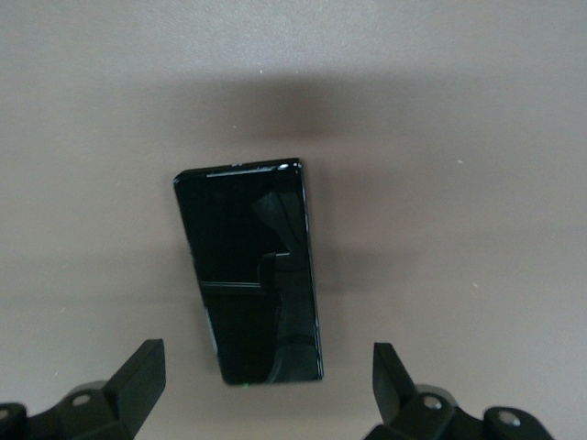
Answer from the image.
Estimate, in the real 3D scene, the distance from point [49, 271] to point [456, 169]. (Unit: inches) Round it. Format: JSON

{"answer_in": 10}

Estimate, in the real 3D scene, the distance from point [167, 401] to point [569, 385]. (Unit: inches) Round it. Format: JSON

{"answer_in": 12}

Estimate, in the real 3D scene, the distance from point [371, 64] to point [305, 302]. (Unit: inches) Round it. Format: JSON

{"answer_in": 6}

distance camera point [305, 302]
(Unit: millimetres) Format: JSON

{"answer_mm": 226}

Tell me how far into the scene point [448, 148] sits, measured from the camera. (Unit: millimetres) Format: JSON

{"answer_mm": 194}

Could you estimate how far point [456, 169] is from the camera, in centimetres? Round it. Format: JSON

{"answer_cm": 20}

